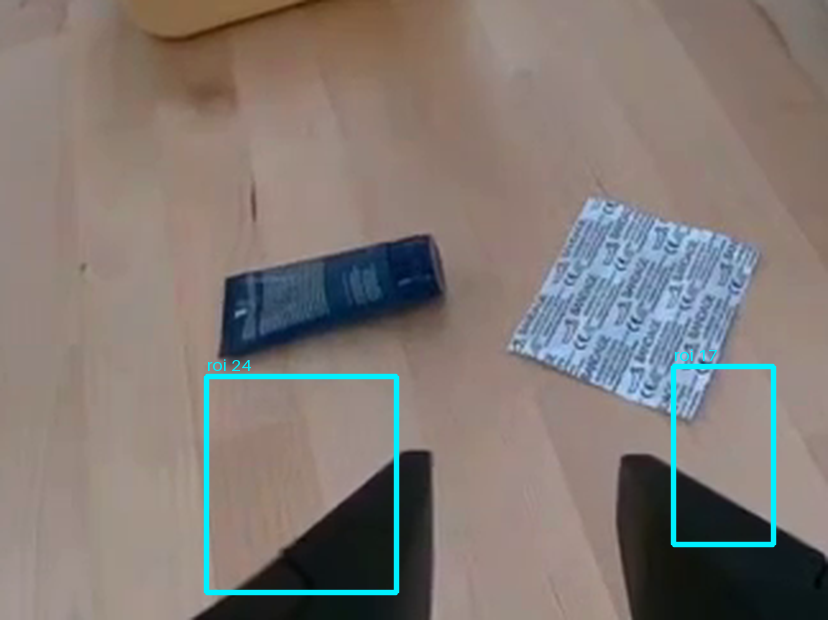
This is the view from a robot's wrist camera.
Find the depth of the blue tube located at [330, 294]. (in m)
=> 0.359
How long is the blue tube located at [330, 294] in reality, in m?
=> 0.102
